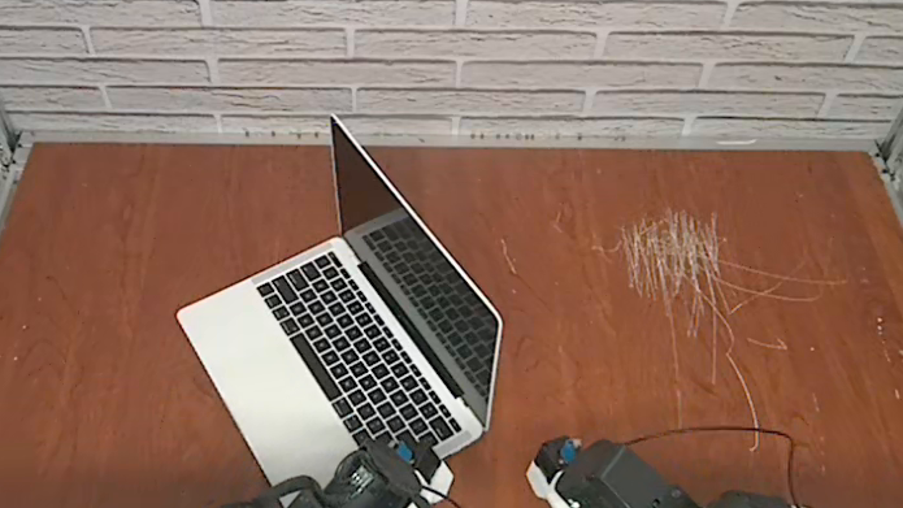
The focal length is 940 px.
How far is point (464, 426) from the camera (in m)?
0.963
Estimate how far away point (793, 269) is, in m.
1.108
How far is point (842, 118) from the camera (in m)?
1.239
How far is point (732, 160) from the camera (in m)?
1.233
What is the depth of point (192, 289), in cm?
108.1
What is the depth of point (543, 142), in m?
1.268
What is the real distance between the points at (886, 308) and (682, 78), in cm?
36.5
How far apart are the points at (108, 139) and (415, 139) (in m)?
0.409
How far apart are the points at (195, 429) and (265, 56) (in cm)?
46.8
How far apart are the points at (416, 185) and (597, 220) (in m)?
0.230
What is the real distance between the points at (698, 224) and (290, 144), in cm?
52.6
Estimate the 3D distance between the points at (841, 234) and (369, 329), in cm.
59.0
